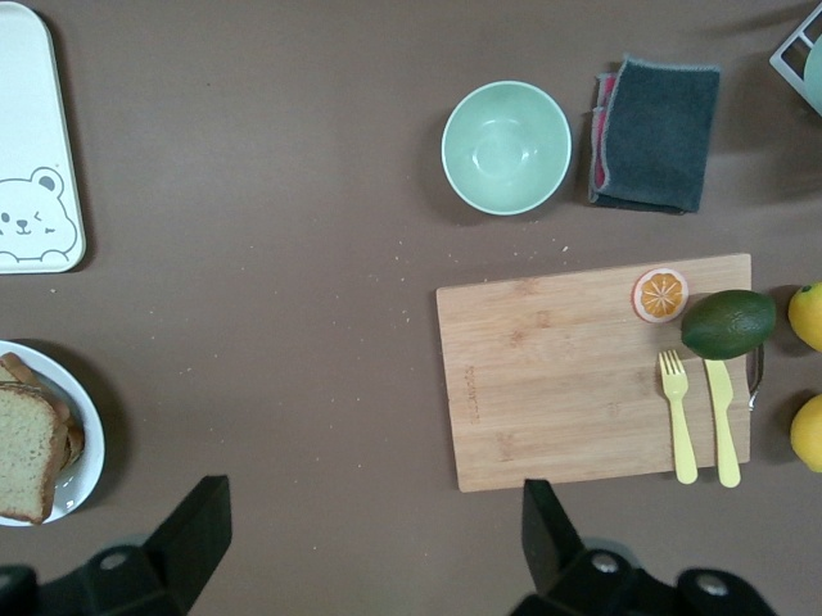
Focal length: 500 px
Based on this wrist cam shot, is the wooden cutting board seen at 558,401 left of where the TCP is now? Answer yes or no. No
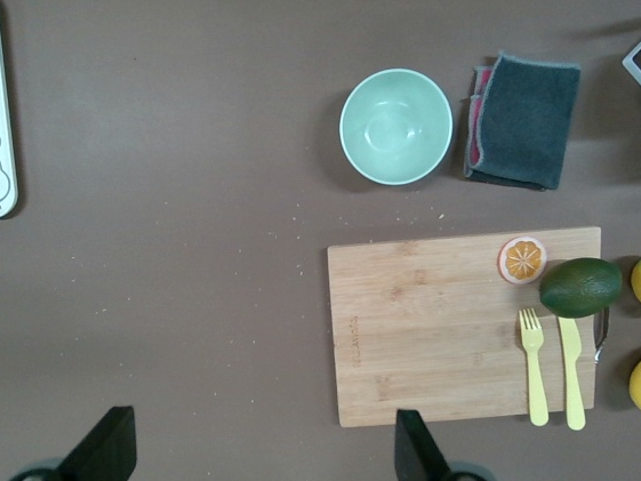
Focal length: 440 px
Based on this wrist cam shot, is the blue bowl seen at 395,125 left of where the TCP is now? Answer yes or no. No
